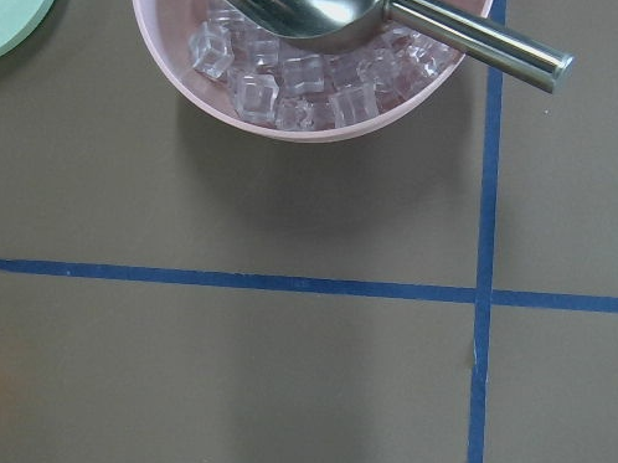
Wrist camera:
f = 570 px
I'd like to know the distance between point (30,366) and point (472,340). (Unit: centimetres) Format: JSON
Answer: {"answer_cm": 31.0}
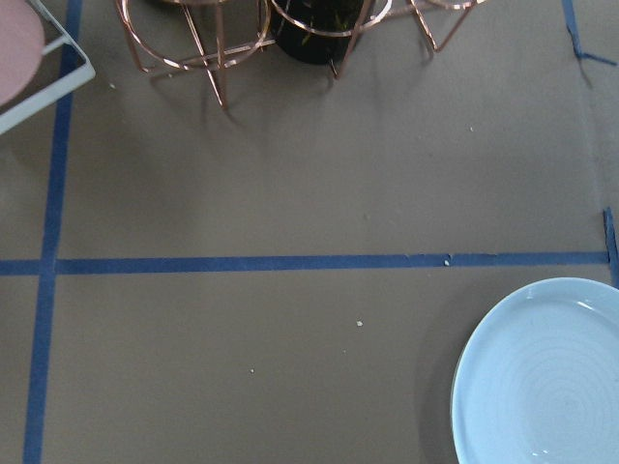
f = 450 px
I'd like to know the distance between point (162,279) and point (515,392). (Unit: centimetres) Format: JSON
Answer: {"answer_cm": 24.8}
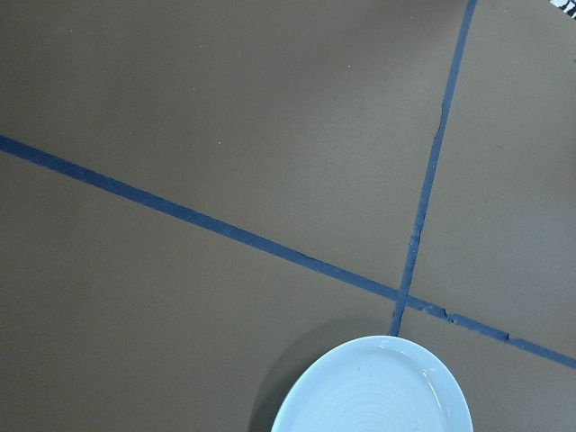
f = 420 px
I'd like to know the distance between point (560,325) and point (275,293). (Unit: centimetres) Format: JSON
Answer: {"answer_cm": 31.4}
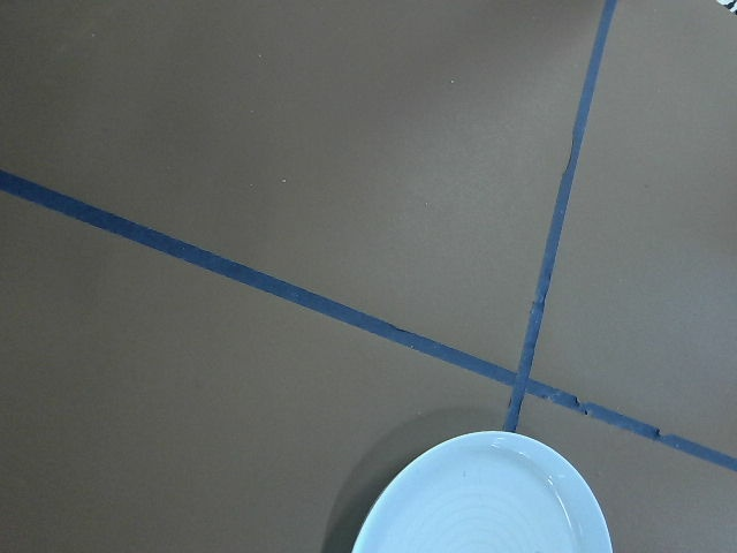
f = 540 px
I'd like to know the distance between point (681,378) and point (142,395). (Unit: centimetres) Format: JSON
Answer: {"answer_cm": 38.7}
